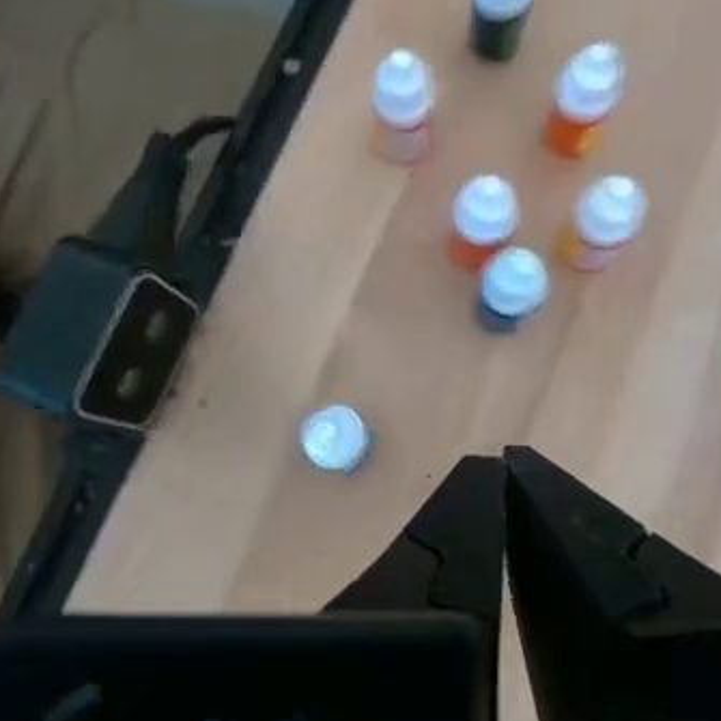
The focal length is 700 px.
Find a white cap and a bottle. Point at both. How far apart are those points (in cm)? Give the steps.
White cap: at (403, 87), depth ≈ 20.5 cm
Bottle: at (590, 78), depth ≈ 20.5 cm
Offset in the image plane ≈ 5.5 cm
Depth offset = 20.5 - 20.5 = 0.0 cm
Distance = √(offset in the image plane² + depth offset²) = √(5.5² + 0.0²) = 5.5 cm
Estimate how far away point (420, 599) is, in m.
0.061
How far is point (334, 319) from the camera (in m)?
0.234
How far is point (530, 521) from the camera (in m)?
0.085
